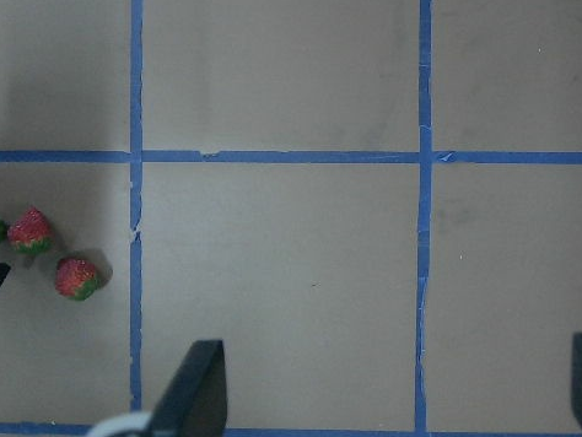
Is the strawberry at pixel (28,233) beyond where the jaws end up after a 12 centimetres advance along their pointing direction? (Y/N)
Answer: Y
Quick one: lateral offset from the jaws to the strawberry at pixel (28,233), in centimeters? Number only. Count right as positive.
Answer: -27.4
